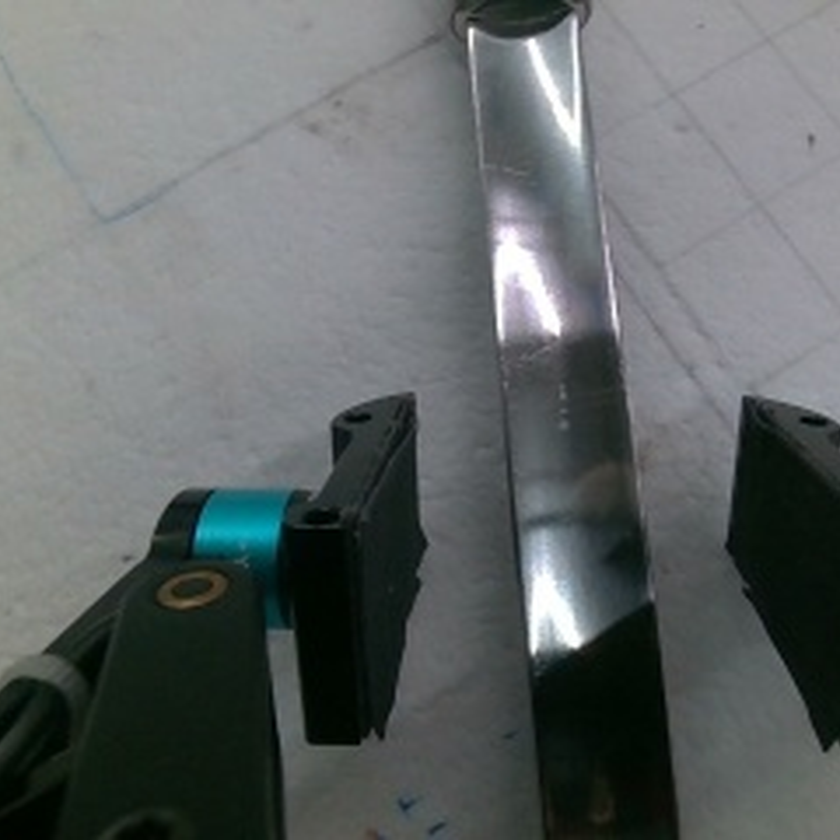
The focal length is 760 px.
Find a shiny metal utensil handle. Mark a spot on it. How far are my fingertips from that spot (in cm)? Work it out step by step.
Where the fingertips would meet: at (569, 470), depth ≈ 11.4 cm
Shiny metal utensil handle: at (572, 474), depth ≈ 8.8 cm
Forward = object depth − fingertip depth = 8.8 − 11.4 = -2.6 cm
Right of the fingertips ≈ -0.2 cm
Down from the fingertips ≈ -0.1 cm
Distance = √(forward² + right² + down²) = √((-2.6)² + (-0.2)² + (-0.1)²) = 2.6 cm
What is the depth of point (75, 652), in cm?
6.6
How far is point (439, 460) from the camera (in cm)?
11.3
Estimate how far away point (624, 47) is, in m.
0.129
